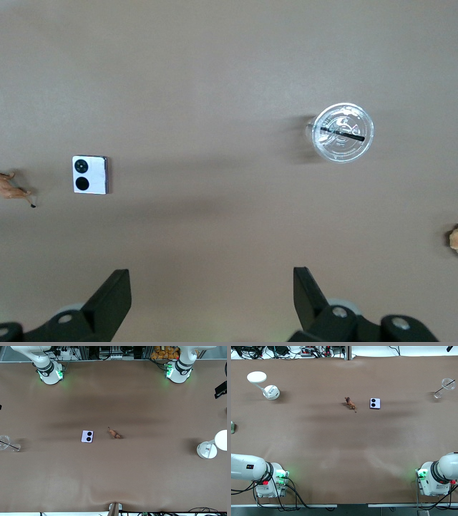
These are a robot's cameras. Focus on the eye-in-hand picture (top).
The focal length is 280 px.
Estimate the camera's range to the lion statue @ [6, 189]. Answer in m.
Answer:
~0.614 meters
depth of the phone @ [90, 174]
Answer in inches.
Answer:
~24.2 inches
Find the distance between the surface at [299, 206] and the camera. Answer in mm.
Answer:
~618 millimeters
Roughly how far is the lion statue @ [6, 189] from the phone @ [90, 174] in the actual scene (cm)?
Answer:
~19.3 centimeters
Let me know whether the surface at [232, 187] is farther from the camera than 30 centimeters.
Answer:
Yep
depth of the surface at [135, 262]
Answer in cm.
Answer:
~66.7 centimeters
